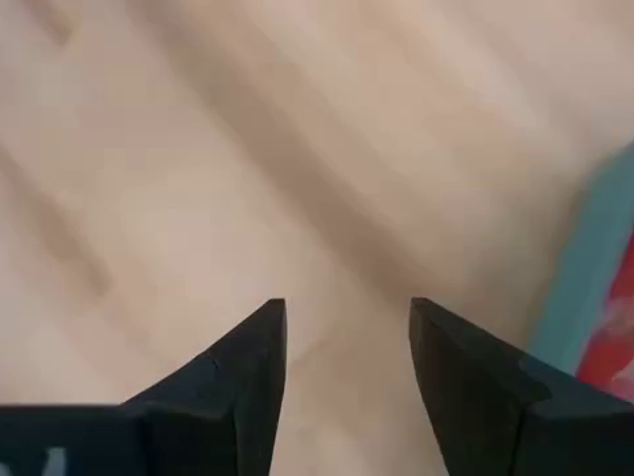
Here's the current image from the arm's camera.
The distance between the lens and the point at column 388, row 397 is 25.0 cm.
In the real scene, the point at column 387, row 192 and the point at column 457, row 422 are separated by 19.5 cm, point to point.
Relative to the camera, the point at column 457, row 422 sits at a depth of 8.0 cm.
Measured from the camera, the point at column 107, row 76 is 27.1 cm away.
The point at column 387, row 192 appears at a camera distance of 26.4 cm.
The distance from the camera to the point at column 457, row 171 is 26.2 cm.
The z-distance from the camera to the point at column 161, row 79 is 26.8 cm.
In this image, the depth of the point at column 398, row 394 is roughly 25.0 cm.
